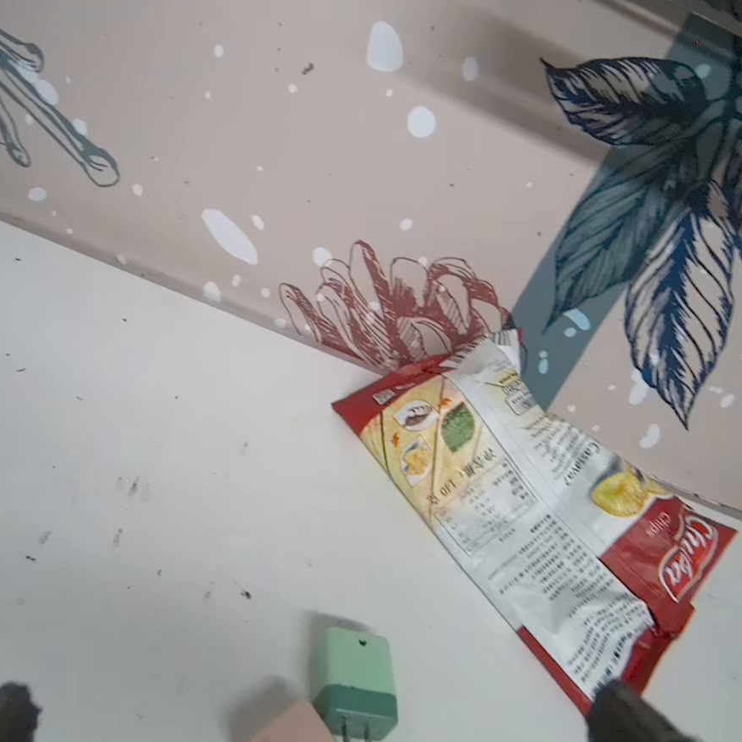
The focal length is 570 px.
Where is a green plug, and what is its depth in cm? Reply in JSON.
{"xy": [353, 679], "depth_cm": 30.4}
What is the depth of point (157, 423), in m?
0.419
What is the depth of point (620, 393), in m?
0.589
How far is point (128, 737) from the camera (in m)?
0.275
